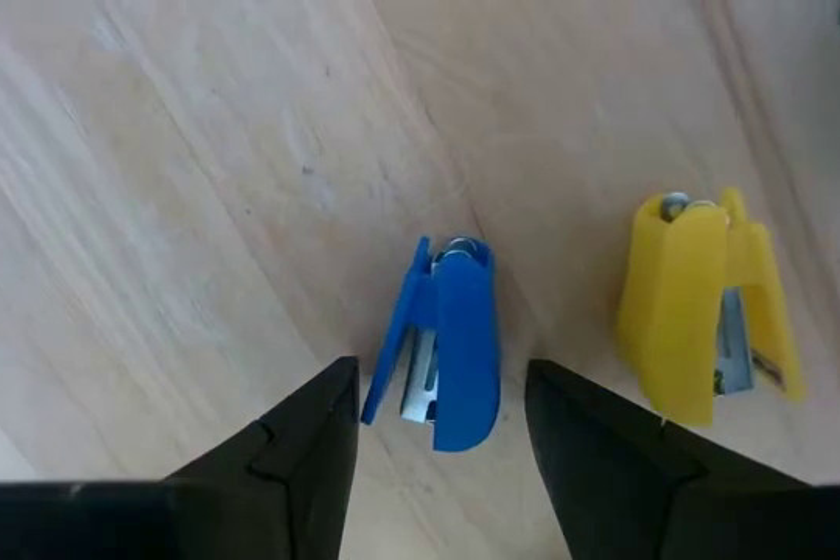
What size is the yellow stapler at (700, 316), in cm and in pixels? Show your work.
Actual size ≈ 3.6 cm
Edges: (673, 193), (718, 394)
Apparent size = √((718 - 673)² + (394 - 193)²) = 206 px
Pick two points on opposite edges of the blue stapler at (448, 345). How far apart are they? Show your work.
Actual size ≈ 3.7 cm
Edges: (427, 421), (479, 242)
Apparent size = √((479 - 427)² + (421 - 242)²) = 186 px
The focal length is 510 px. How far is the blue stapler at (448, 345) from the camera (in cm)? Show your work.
Depth = focal length × actual size / apparent size = 510 × 3.7 / 186 = 10.1 cm
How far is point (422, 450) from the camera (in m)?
0.116
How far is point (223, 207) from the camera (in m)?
0.107
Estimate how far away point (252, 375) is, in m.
0.117
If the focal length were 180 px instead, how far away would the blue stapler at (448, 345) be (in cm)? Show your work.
Depth = focal length × actual size / apparent size = 180 × 3.7 / 186 = 3.6 cm
